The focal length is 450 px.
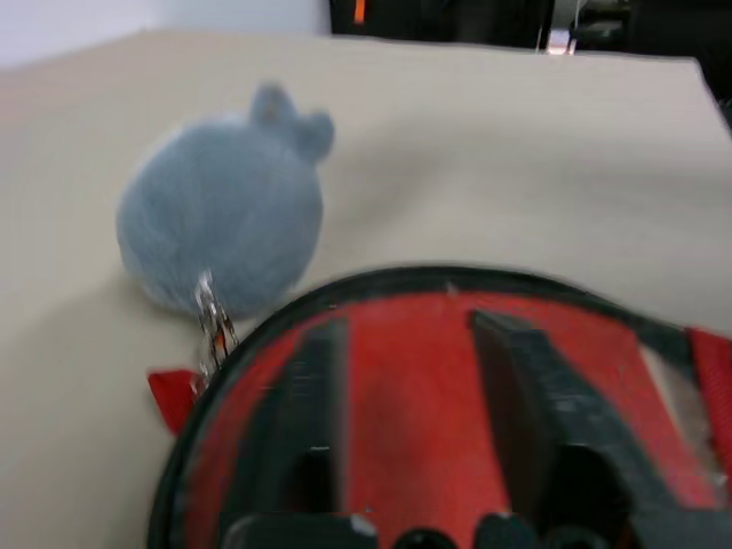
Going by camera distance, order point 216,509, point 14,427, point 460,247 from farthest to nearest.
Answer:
1. point 460,247
2. point 14,427
3. point 216,509

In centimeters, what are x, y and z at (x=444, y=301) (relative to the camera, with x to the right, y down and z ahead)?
(3.1, 1.0, 17.7)

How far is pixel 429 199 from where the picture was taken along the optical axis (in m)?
0.28

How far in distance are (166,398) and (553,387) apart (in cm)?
13.2

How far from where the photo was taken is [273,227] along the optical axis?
175 millimetres

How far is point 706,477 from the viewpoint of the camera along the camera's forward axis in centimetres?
13.1

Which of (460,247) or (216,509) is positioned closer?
(216,509)

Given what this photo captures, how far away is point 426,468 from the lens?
5.01 inches

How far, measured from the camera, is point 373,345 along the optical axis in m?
0.16

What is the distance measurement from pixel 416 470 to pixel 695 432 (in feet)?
0.30

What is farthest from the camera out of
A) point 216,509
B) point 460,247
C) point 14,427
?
point 460,247

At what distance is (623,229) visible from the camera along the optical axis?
0.26 m

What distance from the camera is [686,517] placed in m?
0.05

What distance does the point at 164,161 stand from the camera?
0.544 ft

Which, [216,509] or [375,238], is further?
[375,238]

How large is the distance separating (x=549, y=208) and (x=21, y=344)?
0.925ft

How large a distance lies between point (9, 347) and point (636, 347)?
25.2 centimetres

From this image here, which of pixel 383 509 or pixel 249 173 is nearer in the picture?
pixel 383 509

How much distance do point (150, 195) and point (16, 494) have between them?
0.11 meters

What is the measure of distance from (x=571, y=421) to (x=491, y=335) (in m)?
0.03

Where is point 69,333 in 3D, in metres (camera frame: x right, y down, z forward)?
(-0.128, 0.025, 0.192)

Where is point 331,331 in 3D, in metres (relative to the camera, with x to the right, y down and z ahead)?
(-0.007, 0.011, 0.088)

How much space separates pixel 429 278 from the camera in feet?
0.60
